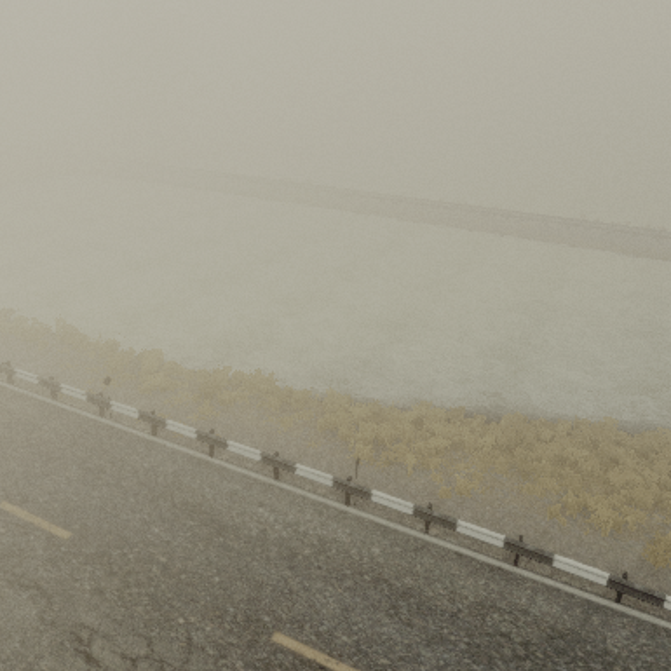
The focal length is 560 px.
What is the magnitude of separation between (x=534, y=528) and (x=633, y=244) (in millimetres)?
28018

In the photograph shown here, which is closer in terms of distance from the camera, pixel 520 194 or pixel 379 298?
pixel 379 298

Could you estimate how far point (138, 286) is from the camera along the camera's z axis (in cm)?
2864

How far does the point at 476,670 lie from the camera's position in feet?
35.4

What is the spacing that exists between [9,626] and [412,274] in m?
24.8

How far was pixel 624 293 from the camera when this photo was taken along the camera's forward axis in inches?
1173

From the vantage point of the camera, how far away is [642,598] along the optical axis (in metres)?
11.7

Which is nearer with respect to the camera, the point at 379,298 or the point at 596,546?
the point at 596,546

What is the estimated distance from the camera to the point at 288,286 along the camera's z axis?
2951 cm

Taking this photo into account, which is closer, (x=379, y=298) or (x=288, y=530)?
(x=288, y=530)

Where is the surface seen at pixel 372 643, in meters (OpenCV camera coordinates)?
(0.67, 5.50, 11.16)

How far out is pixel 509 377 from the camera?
21388 millimetres

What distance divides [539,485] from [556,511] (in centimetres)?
117

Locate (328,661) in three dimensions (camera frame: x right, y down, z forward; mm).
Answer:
(-117, 5622, 10844)

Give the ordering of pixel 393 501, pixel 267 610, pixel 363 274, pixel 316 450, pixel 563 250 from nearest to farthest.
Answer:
pixel 267 610, pixel 393 501, pixel 316 450, pixel 363 274, pixel 563 250

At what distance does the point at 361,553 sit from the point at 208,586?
3.27 metres

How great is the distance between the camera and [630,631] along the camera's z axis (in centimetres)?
1164

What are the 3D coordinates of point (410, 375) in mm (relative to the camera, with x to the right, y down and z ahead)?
(2801, 1338, 21232)

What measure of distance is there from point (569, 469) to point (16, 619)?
13.1 metres

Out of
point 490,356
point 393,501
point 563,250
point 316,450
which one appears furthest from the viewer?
point 563,250
